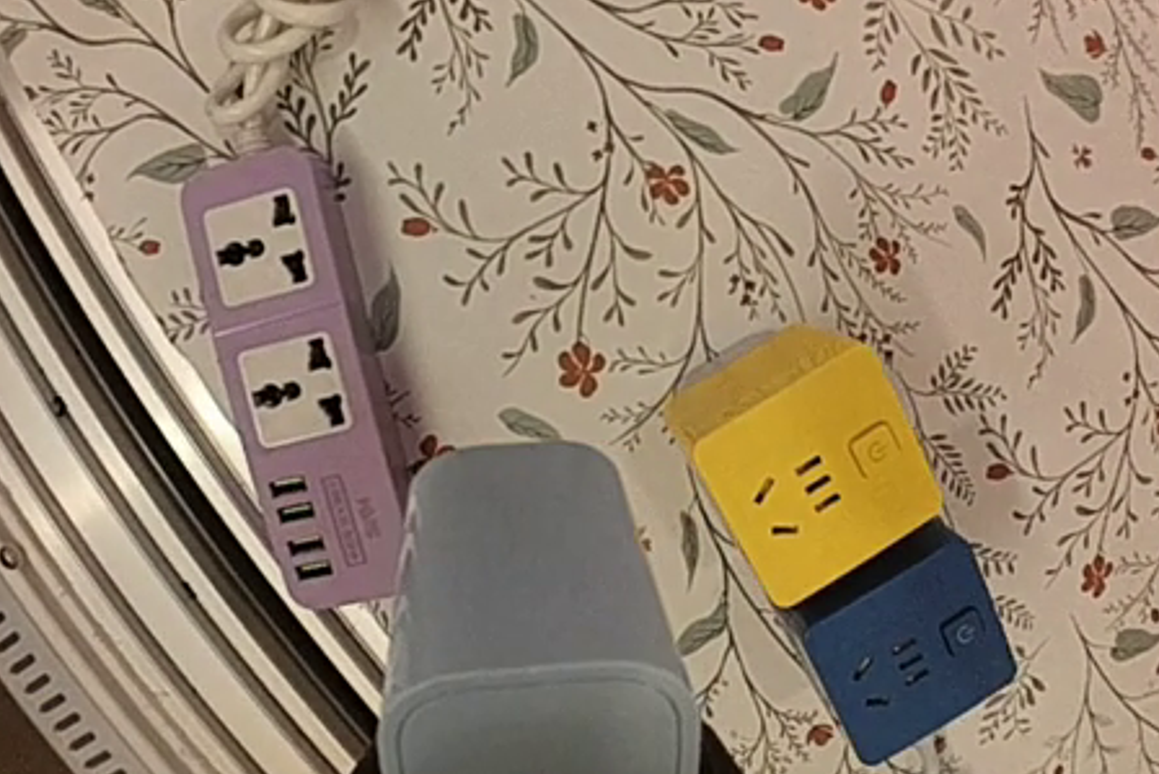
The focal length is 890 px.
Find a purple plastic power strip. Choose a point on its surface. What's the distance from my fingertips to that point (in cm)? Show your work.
Where the fingertips would meet: pixel (544, 766), depth ≈ 9.3 cm
Purple plastic power strip: pixel (262, 213), depth ≈ 28.5 cm
Ahead = object depth − fingertip depth = 28.5 − 9.3 = 19.2 cm
Right of the fingertips ≈ -9.2 cm
Down from the fingertips ≈ -8.5 cm
Distance = √(ahead² + right² + down²) = √(19.2² + (-9.2)² + (-8.5)²) = 22.9 cm
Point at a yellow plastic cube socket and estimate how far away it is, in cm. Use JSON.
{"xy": [798, 433], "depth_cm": 23.3}
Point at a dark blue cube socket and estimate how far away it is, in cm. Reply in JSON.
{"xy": [906, 640], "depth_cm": 23.7}
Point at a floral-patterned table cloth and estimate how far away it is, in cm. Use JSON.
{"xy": [919, 24], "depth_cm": 31.0}
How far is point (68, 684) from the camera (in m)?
0.326
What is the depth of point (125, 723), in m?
0.327
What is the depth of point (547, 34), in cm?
31.1
